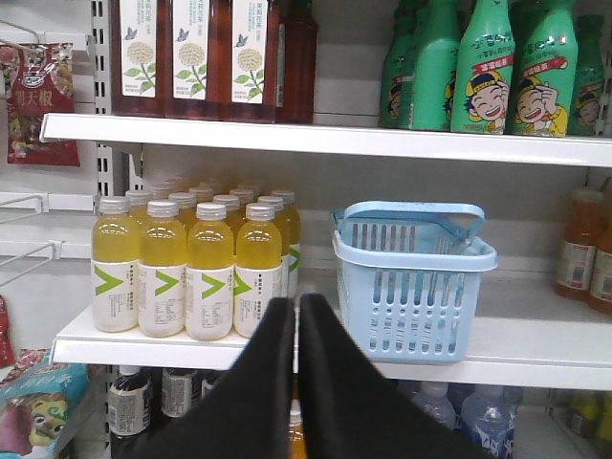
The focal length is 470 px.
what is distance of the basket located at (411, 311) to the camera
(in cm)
It's 58.1 cm away.
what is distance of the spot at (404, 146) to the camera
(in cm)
It's 56.9 cm away.
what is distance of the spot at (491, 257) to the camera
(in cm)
It's 56.0 cm away.
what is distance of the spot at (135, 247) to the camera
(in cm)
It's 63.7 cm away.
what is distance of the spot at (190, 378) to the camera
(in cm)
It's 78.3 cm away.
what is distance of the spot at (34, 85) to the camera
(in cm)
It's 85.0 cm away.
